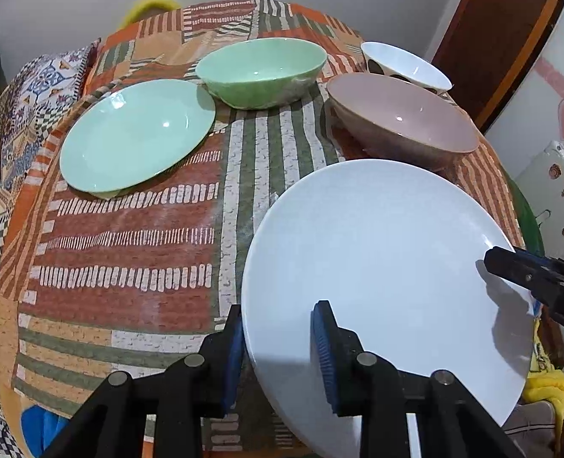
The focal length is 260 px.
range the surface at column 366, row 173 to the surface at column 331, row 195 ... 3.1 centimetres.
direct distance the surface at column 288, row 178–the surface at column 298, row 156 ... 2.5 centimetres.
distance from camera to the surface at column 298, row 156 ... 21.0 centimetres.
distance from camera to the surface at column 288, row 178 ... 20.0 centimetres.
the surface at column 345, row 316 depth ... 12.5 centimetres.
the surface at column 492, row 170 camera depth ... 25.3 centimetres.
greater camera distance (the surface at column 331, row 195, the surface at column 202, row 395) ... The surface at column 331, row 195.
